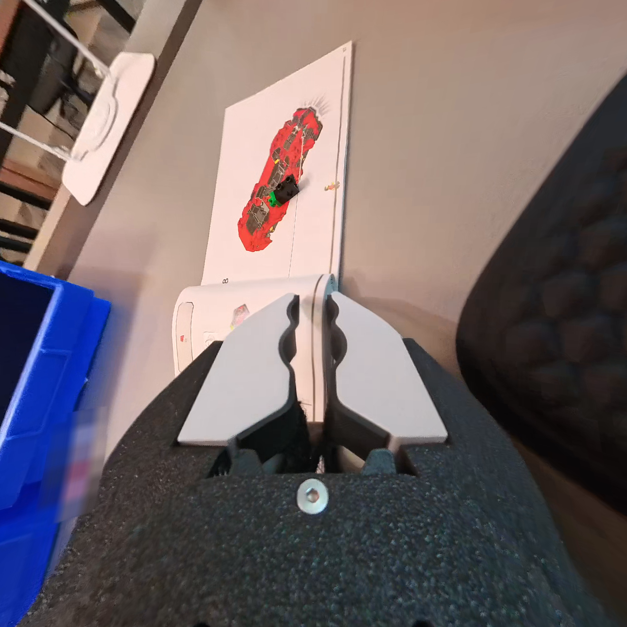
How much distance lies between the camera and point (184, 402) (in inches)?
2.86

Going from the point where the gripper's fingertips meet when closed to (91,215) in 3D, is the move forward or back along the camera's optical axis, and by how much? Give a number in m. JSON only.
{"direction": "forward", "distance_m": 0.224}

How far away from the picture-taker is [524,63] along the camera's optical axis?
0.132 meters

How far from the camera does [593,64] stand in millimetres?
118

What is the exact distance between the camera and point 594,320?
3.57 inches

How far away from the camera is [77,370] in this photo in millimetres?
269

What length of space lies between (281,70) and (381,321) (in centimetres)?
24.6

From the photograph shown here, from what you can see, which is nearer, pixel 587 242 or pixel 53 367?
pixel 587 242

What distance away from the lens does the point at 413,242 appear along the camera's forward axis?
14.4 cm

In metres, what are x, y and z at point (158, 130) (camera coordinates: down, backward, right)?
(-0.219, -0.314, -0.186)

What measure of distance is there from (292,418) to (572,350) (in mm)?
100

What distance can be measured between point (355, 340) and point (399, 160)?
12.4 cm

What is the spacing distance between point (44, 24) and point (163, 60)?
128.5cm

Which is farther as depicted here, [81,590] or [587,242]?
[587,242]

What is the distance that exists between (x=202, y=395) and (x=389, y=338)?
64 millimetres

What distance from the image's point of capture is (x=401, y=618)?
37 mm

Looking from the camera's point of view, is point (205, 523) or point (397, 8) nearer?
point (205, 523)

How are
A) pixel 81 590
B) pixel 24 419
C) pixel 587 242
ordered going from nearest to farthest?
pixel 81 590 < pixel 587 242 < pixel 24 419

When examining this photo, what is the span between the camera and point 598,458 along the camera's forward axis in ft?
0.281

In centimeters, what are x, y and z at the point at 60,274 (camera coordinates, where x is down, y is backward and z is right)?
(-5.6, -38.3, -36.8)

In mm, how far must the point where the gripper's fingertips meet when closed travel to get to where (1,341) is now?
408

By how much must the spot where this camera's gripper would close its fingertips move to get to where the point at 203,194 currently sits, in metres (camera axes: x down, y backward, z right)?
(-0.103, -0.103, -0.103)

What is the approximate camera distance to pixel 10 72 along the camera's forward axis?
101.5 cm

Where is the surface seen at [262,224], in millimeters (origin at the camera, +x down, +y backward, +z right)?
(-68, -202, -39)

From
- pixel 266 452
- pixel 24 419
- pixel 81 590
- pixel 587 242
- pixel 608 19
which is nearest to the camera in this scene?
pixel 81 590

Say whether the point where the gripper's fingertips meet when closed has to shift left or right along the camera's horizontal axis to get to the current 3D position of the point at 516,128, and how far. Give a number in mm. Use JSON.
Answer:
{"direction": "right", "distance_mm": 100}

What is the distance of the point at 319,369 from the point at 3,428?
28.6 cm
